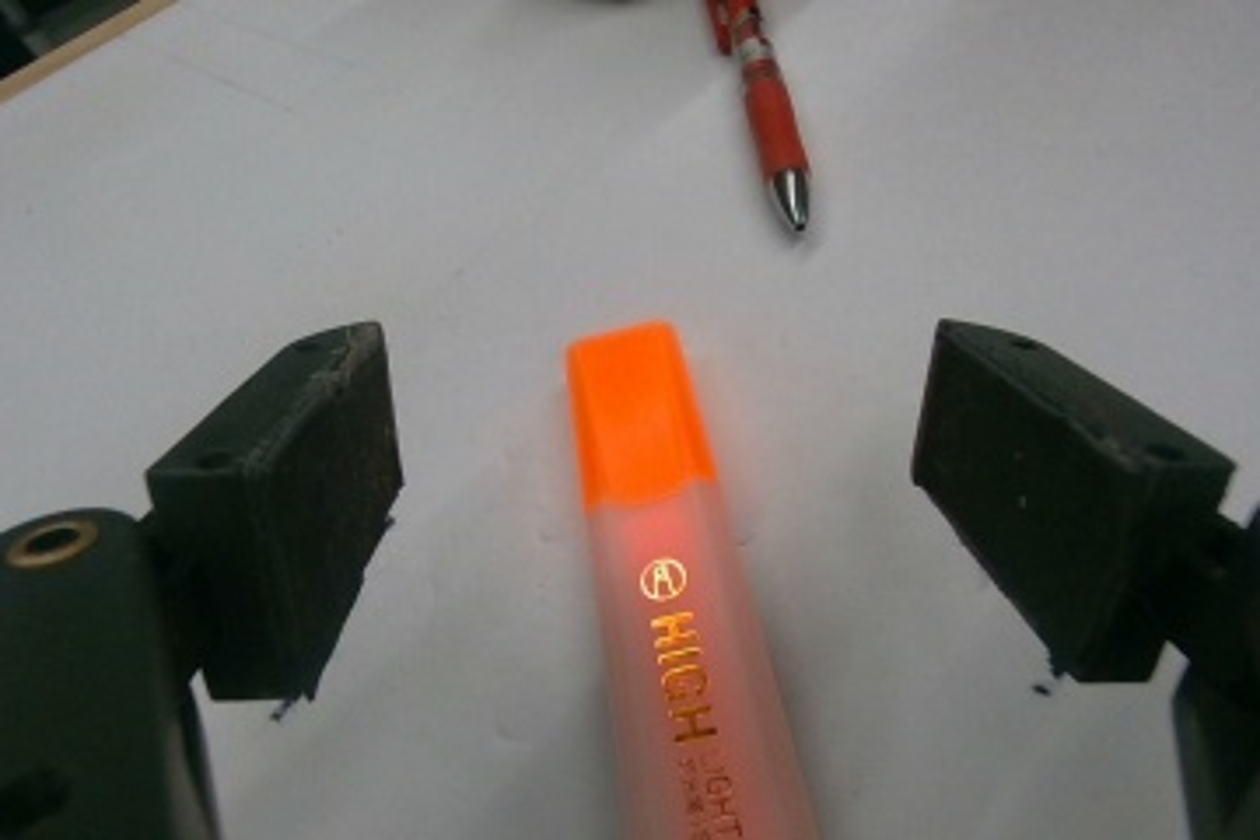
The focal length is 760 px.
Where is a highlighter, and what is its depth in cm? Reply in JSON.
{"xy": [708, 768], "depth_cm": 10.0}
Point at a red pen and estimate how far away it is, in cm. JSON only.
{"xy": [750, 40], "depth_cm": 21.4}
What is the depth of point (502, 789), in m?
0.118
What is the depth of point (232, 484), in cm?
7.1
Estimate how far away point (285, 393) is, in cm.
8.6
